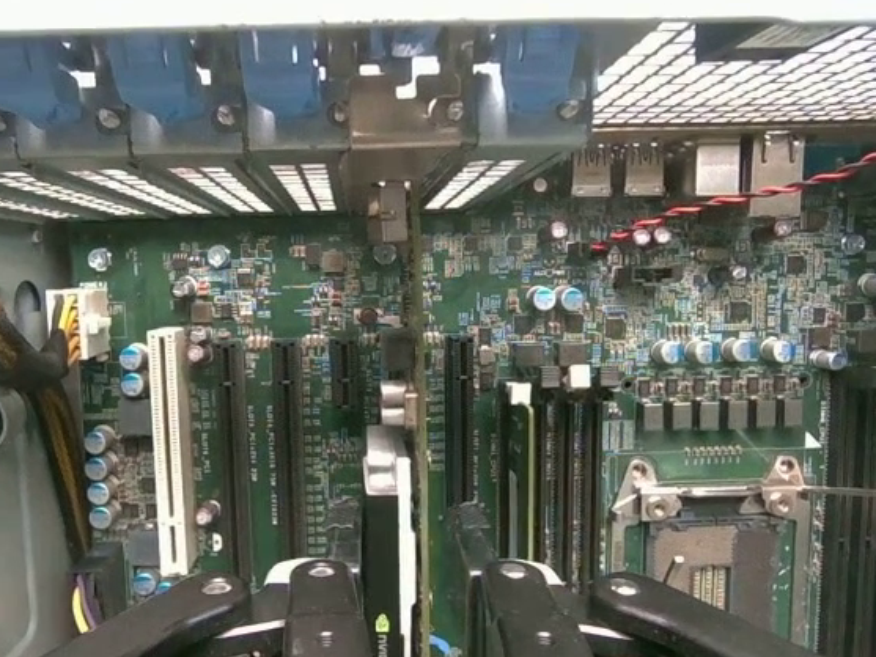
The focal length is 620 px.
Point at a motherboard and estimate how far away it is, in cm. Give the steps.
Position in the image: (618, 396)
Edges: (88, 470), (828, 410)
Span in the image = √((828 − 88)² + (470 − 410)²) = 742 px
Real span ≈ 27.1 cm
Depth = focal length × real span / span in the image = 620 × 27.1 / 742 = 22.6 cm
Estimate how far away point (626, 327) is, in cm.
22.4
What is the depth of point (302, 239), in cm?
21.9
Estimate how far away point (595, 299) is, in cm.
22.3
